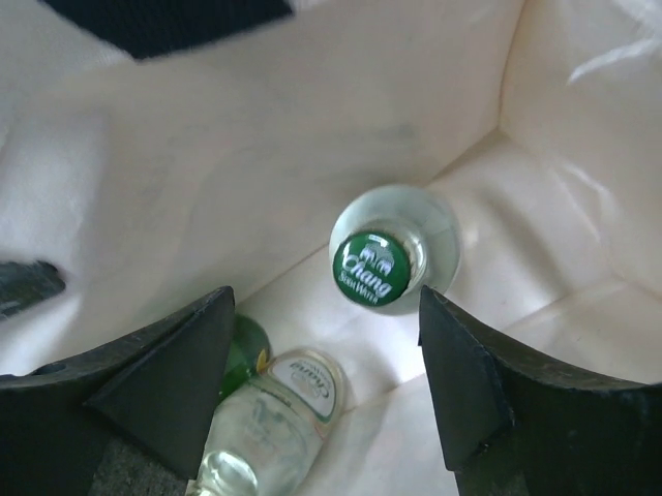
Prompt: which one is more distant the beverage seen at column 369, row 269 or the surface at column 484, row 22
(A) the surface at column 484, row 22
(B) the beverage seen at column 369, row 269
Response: B

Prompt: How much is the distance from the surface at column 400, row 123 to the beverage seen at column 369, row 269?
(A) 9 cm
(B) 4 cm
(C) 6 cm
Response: C

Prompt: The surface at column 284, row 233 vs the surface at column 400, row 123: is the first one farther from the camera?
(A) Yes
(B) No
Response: A

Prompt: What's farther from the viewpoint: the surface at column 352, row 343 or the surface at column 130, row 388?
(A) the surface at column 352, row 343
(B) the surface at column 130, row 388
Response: A

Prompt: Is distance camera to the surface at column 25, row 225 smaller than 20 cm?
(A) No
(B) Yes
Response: B

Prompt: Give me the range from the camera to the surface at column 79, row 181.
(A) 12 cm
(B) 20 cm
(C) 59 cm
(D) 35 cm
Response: A

